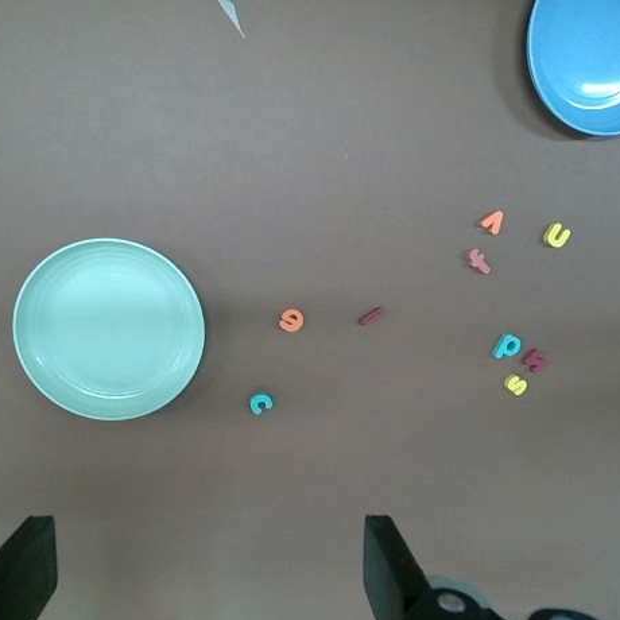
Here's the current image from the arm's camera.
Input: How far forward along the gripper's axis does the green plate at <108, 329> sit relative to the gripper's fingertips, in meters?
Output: 0.410 meters.
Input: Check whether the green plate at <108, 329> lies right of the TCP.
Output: Nope.
